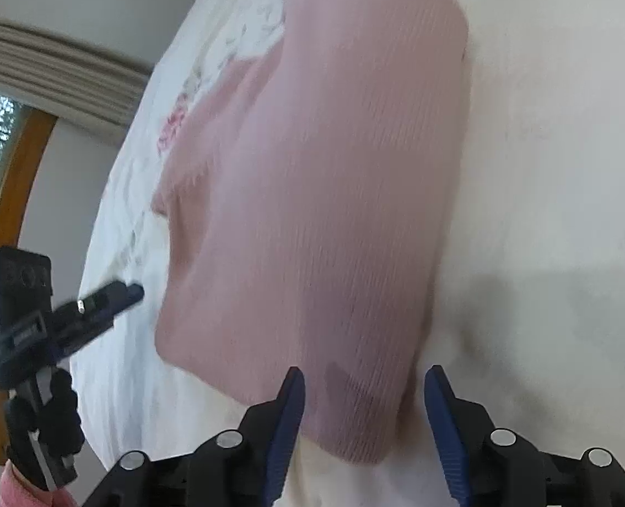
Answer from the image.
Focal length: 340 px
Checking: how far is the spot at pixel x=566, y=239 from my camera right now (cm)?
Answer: 10 cm
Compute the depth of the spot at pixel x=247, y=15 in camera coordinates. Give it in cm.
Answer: 45 cm
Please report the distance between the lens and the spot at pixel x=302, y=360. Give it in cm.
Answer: 15 cm
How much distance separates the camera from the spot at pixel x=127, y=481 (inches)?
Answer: 2 in
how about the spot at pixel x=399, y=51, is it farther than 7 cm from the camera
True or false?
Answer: true
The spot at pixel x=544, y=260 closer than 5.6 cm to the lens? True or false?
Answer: false
